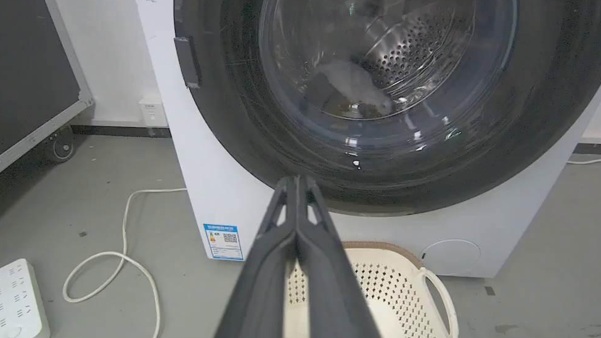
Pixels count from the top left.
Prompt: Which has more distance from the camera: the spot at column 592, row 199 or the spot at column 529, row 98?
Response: The spot at column 592, row 199

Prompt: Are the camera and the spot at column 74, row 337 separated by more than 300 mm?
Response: Yes

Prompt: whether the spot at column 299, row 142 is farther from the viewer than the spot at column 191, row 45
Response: Yes

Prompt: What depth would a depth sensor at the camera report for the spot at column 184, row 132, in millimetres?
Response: 474 mm

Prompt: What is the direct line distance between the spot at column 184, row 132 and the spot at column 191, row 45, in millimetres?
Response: 155 mm

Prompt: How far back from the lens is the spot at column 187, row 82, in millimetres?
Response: 387 mm

